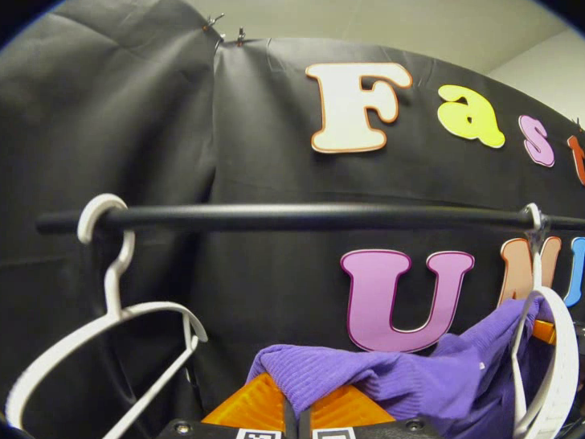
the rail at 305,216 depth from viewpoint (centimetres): 12.8
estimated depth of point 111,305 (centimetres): 11.8
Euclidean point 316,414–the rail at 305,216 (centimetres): 10.4
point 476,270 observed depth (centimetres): 48.1
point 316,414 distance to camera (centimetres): 7.3
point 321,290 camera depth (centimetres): 50.6
